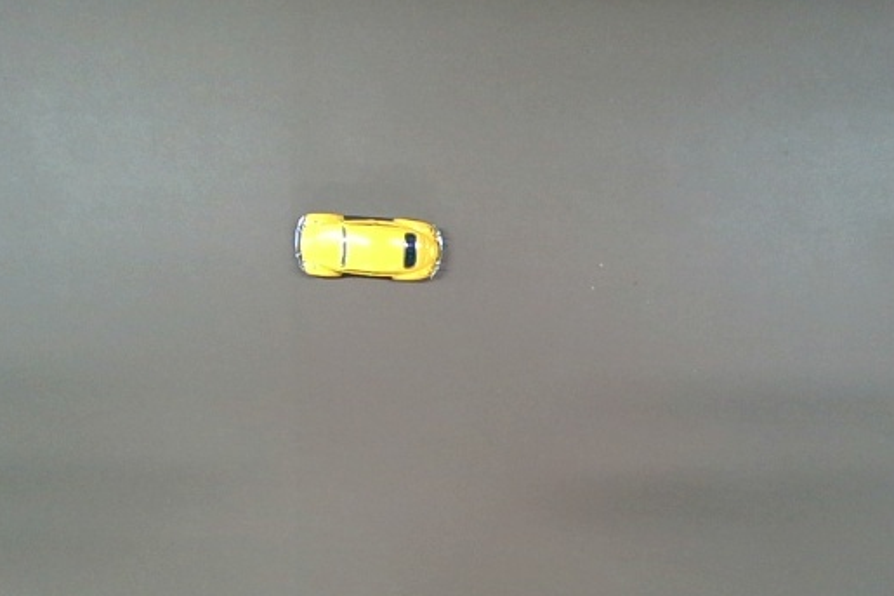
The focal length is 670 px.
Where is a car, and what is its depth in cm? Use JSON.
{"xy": [370, 249], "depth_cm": 49.9}
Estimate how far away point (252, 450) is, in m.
0.565
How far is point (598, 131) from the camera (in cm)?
51.2
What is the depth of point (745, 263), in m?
0.530
